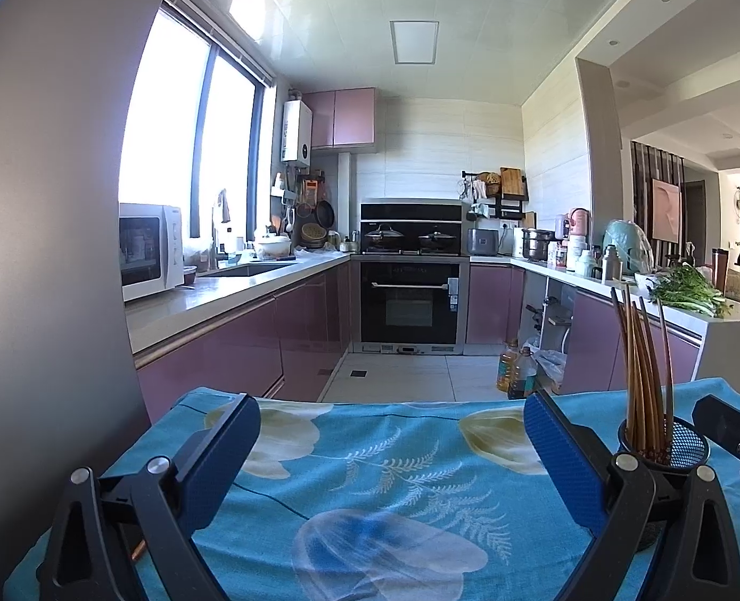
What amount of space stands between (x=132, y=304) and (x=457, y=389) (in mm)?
1801

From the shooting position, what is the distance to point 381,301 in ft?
8.162

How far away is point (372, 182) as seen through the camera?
2844 millimetres

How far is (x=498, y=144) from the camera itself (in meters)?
2.622

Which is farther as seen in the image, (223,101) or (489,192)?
(489,192)

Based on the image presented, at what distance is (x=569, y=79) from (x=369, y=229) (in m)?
1.991

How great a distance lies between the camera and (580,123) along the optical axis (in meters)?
1.499

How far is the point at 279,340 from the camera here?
3.864 feet

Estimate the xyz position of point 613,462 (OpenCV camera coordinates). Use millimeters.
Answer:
(60, 41, 58)

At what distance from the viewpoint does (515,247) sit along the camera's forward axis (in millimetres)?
2510

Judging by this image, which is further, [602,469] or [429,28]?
[429,28]

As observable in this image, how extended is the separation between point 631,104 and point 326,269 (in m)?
2.972

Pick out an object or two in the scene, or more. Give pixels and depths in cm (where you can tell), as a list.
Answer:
- cloth (378,500): 25.8 cm
- grey fridge wall (42,223)
- cup (680,445)

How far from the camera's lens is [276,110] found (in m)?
2.151

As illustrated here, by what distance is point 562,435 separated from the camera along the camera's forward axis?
0.076 meters

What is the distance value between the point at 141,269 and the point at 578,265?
5.821 ft

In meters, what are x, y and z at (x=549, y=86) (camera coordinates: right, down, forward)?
(1.331, -1.647, 1.830)

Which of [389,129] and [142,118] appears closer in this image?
[142,118]
